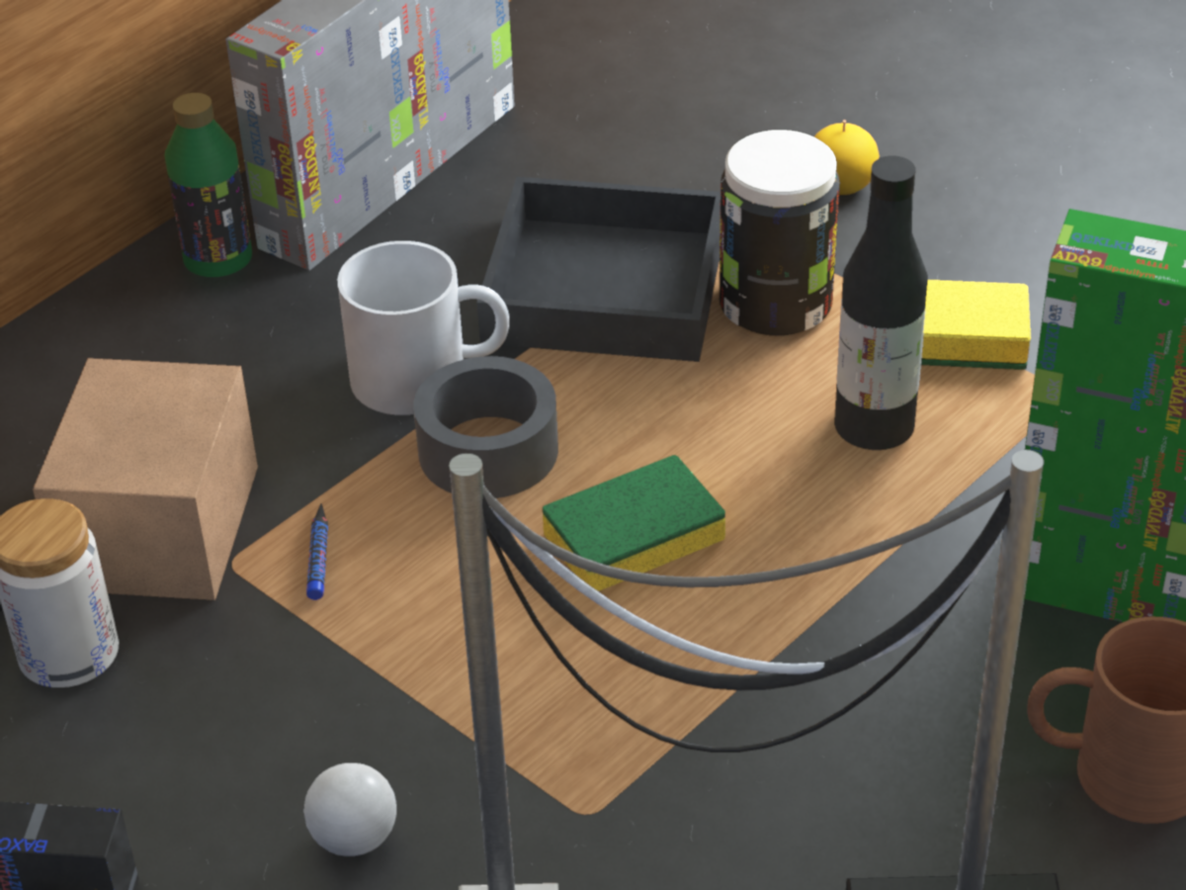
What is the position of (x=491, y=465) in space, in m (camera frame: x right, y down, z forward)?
(-0.072, 0.014, 1.659)

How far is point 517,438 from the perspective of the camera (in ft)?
5.438

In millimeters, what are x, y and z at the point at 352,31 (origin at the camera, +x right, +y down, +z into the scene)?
(-188, -323, 1815)

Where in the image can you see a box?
[359,108]

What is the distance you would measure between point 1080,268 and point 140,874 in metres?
0.685

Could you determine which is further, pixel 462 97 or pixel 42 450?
pixel 462 97

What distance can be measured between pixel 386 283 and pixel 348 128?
0.525 feet

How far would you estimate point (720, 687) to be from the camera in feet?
3.969

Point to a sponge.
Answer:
(635, 520)

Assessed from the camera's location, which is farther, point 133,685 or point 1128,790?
point 133,685

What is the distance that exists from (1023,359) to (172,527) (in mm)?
653

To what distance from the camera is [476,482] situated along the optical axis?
110.8 centimetres

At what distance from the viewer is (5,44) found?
172.5 cm

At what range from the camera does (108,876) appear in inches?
54.13

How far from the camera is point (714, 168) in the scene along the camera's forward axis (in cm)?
198.0

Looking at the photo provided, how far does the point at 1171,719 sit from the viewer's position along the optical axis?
1383 millimetres

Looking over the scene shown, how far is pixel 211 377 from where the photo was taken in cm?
163.9

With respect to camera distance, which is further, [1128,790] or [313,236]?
[313,236]

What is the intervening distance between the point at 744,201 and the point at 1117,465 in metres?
0.386
